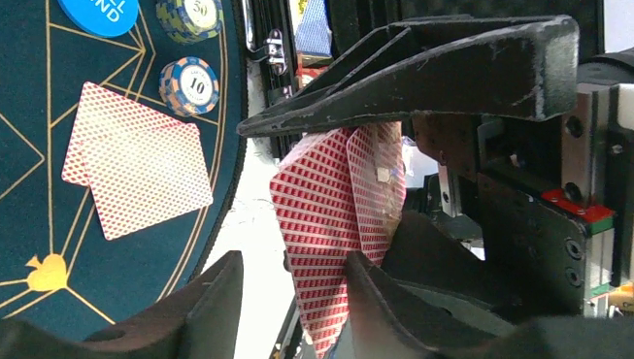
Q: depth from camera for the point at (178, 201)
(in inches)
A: around 11.8 in
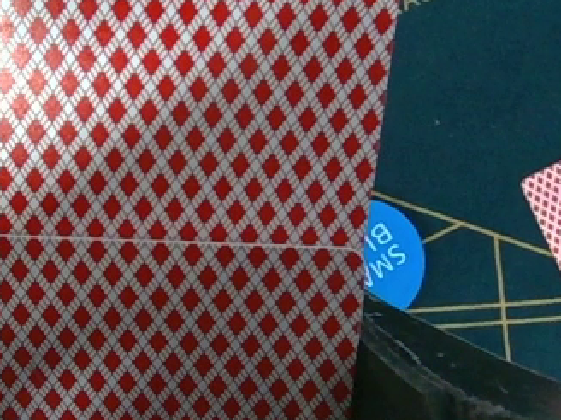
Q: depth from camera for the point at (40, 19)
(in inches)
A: around 3.3 in
